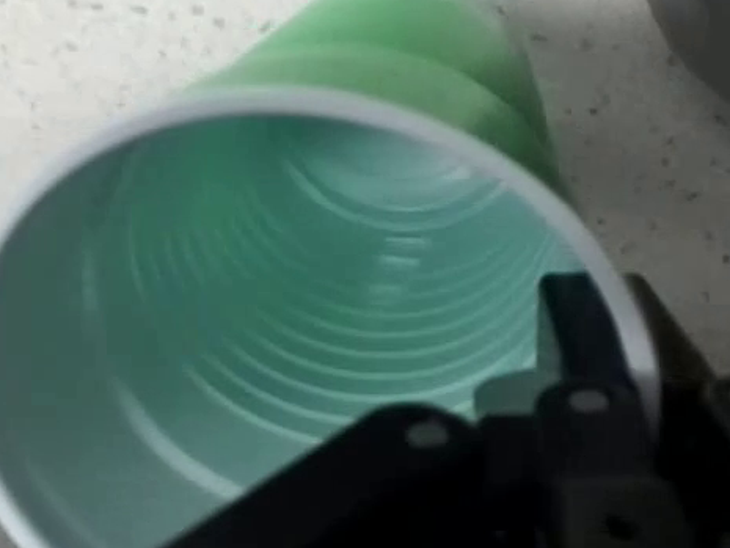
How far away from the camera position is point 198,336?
204 mm

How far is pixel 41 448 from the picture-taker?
17.0 cm

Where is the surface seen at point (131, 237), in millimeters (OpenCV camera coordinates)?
(-39, -6, 190)

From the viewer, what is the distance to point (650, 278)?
32.2 centimetres

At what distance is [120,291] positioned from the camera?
0.621 ft

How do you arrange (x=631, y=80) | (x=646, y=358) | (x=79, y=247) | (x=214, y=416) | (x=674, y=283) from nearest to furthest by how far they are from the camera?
(x=646, y=358) < (x=79, y=247) < (x=214, y=416) < (x=631, y=80) < (x=674, y=283)

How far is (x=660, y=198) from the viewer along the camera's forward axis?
0.307 metres

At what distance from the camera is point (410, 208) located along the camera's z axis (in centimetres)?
24.4

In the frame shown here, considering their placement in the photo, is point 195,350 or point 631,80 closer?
point 195,350

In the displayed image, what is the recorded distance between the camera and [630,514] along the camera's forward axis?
9.8 centimetres

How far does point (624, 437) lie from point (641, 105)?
19.1 centimetres

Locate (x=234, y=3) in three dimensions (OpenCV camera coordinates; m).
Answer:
(-0.033, -0.068, 0.285)

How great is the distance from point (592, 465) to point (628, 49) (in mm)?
194

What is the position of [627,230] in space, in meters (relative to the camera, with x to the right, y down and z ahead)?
(0.072, -0.012, 0.314)

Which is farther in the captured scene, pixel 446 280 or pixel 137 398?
pixel 446 280

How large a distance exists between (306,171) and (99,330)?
7.1cm

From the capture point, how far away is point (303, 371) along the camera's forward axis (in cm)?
21.3

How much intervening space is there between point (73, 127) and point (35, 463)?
0.518ft

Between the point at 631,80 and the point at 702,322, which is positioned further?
the point at 702,322

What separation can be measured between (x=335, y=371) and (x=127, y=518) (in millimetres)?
52

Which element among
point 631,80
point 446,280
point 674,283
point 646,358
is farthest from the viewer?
point 674,283

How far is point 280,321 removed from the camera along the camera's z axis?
219 mm

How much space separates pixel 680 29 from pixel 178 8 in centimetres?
12.4
